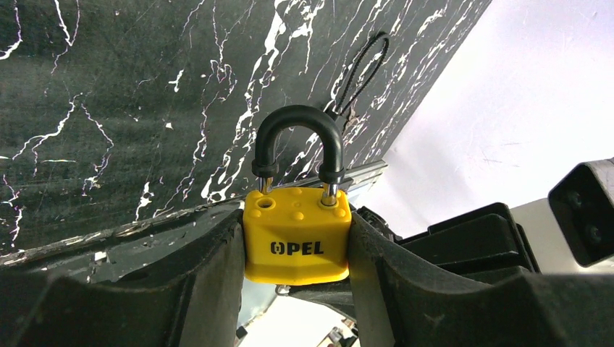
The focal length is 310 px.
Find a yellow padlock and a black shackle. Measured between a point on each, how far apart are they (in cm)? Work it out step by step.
Yellow padlock: pixel (297, 218), depth ≈ 12.1 cm
Black shackle: pixel (297, 115), depth ≈ 10.7 cm
Offset across the image ≈ 3.7 cm
Depth offset = 12.1 - 10.7 = 1.4 cm
Distance = √(offset across the image² + depth offset²) = √(3.7² + 1.4²) = 4.0 cm
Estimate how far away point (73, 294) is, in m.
0.037
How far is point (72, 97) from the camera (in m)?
0.163
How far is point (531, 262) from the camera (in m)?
0.162
